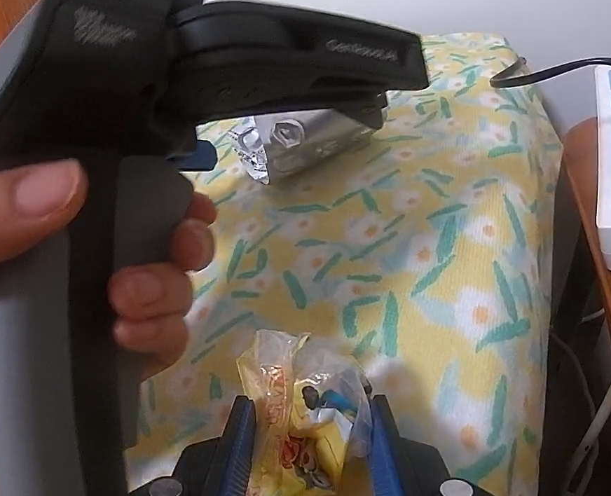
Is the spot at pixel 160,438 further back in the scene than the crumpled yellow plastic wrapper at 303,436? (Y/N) Y.
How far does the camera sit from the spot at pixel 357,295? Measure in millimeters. 167
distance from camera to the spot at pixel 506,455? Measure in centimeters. 10.9
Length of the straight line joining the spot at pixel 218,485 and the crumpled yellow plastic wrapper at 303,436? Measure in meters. 0.036
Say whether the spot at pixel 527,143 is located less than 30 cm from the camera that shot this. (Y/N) Y.
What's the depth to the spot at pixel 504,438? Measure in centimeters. 11.2
